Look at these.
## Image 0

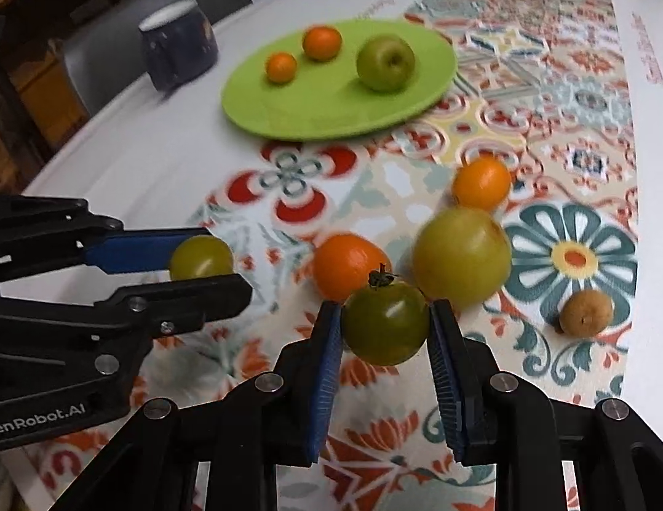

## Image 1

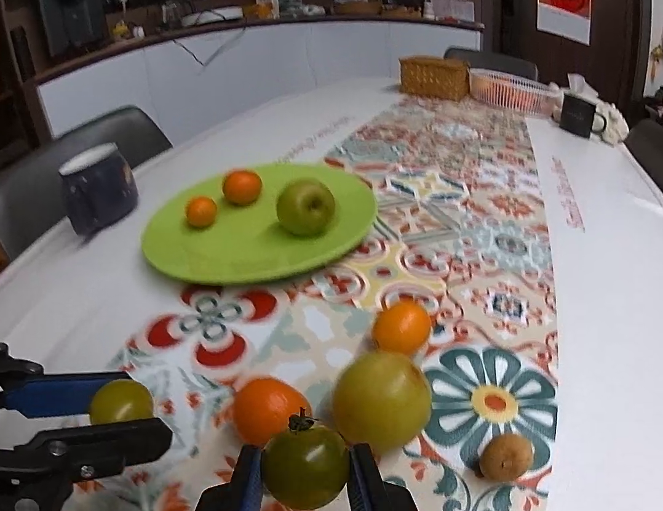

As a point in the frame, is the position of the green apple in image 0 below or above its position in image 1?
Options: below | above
above

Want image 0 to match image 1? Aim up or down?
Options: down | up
up

